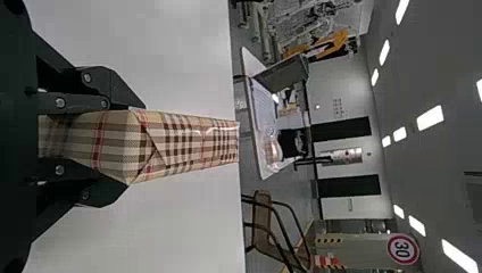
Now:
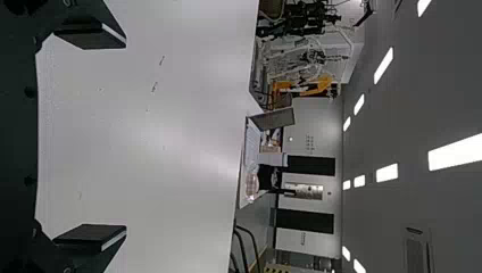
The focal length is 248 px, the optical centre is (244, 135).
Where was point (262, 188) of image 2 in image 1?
[287, 155]
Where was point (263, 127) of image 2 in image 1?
[273, 89]
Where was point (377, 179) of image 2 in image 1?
[419, 127]
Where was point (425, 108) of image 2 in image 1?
[465, 33]
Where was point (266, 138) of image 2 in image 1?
[282, 102]
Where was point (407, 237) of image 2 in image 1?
[465, 181]
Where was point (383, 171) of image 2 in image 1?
[425, 117]
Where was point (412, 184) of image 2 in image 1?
[462, 124]
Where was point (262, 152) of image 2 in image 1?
[279, 117]
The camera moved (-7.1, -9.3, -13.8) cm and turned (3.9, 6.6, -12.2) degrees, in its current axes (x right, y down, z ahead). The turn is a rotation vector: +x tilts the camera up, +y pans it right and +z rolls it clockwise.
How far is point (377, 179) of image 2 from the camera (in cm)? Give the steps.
Same point in image 1: (419, 127)
Lens distortion: small
With the camera's turn undone = (419, 127) rotated by (-3.9, -6.6, 12.2) degrees = (376, 176)
Parallax in y = 176 - 179 = -3 px, too small to triangulate
Estimated depth ~ 544.3 cm
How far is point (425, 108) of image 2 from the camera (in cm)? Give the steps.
Same point in image 1: (465, 33)
Lens distortion: small
With the camera's turn undone = (465, 33) rotated by (-3.9, -6.6, 12.2) degrees = (428, 101)
Parallax in y = 101 - 108 = -7 px, too small to triangulate
Estimated depth ~ 362.4 cm
